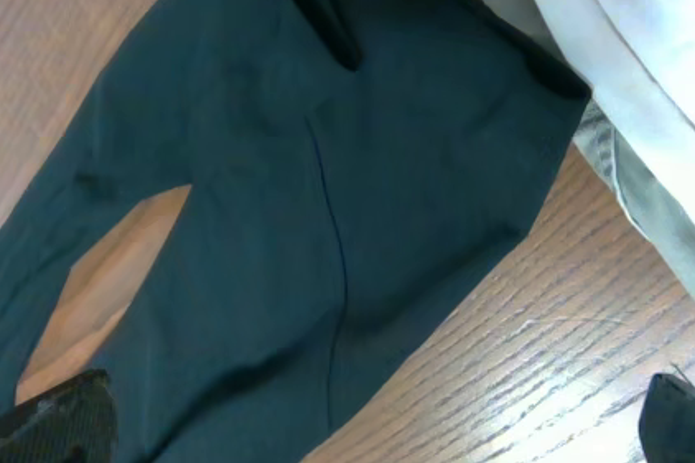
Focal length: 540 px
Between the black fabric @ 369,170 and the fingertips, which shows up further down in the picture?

the fingertips

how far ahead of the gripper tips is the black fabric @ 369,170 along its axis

about 0.139 m

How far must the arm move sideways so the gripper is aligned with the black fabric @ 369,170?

left: 0.004 m

